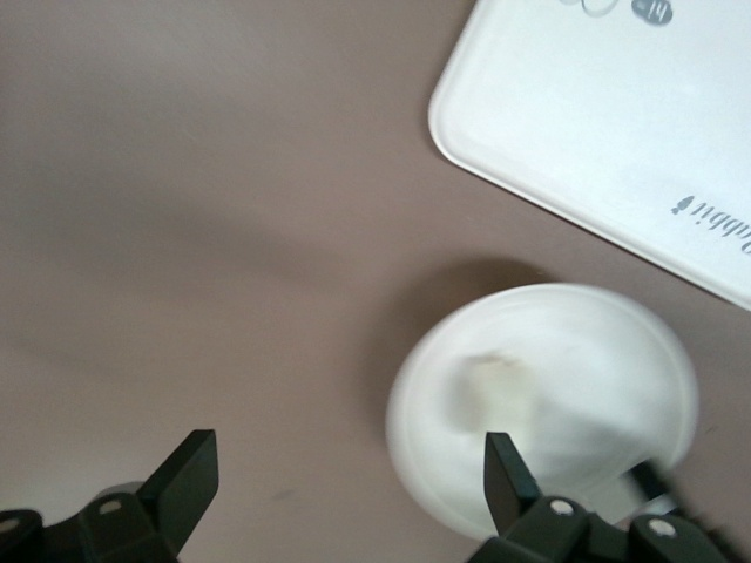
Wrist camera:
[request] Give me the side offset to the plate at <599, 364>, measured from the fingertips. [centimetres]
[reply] 18.5cm right.
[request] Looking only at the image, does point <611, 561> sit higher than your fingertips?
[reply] No.
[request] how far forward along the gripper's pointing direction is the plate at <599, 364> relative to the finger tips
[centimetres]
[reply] Approx. 19.5cm.
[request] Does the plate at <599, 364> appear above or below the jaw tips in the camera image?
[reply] Above.
